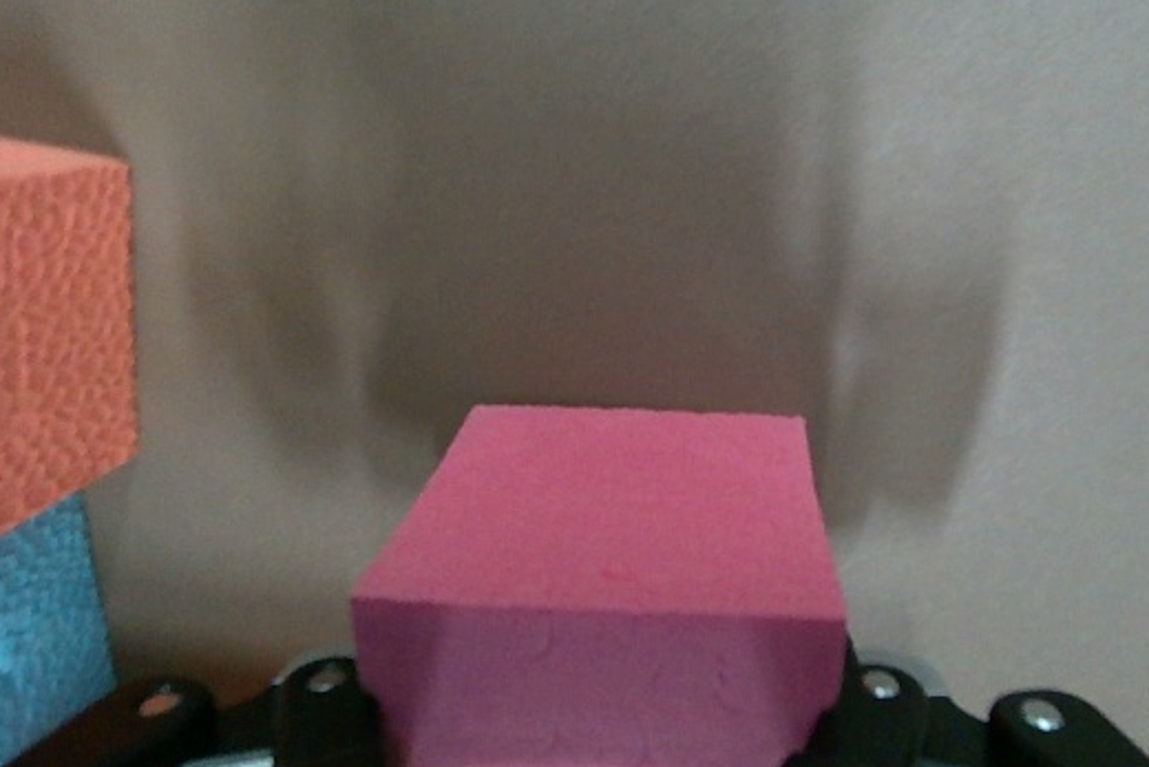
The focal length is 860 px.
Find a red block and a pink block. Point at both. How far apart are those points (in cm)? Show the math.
Red block: pixel (49, 208), depth: about 13.8 cm
Pink block: pixel (599, 617), depth: about 9.8 cm
Difference across the image: about 10.7 cm
Depth difference = 13.8 - 9.8 = 4.0 cm
Total distance = sqrt(difference across the image^2 + depth difference^2) = sqrt(10.7^2 + 4.0^2) = 11.4 cm
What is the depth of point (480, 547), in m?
0.110
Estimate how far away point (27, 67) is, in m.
0.151
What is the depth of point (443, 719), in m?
0.103
